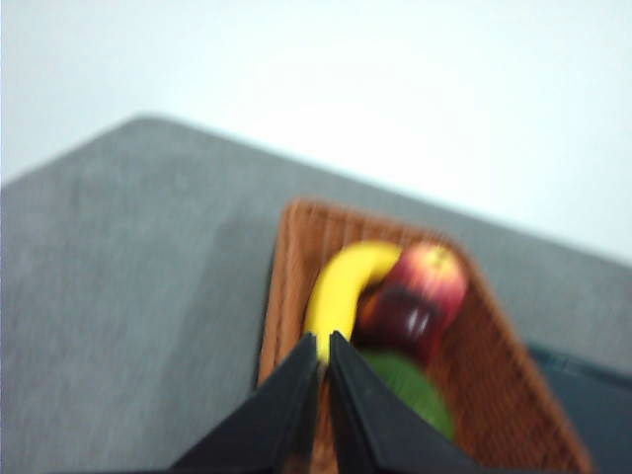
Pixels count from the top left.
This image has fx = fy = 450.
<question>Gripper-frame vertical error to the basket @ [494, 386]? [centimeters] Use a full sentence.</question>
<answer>In the tool frame, the vertical correction needed to align with the basket @ [494, 386] is 14.6 cm down.</answer>
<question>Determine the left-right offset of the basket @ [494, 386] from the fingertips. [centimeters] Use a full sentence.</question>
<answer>The off-center distance of the basket @ [494, 386] from the gripper centerline is 12.4 cm right.</answer>
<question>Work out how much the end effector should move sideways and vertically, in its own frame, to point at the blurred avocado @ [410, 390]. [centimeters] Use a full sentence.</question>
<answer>The sideways and vertical offset from the gripper's axis to the blurred avocado @ [410, 390] is 4.9 cm right and 10.4 cm down.</answer>
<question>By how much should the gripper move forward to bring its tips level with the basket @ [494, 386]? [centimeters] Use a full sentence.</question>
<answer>The approach depth from the fingertips to the basket @ [494, 386] is about 16.5 cm.</answer>
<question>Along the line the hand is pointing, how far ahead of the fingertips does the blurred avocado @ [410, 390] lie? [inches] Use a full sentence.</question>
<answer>Counting only the direction the gripper points, the blurred avocado @ [410, 390] is ahead of the jaw tips by 4.3 in.</answer>
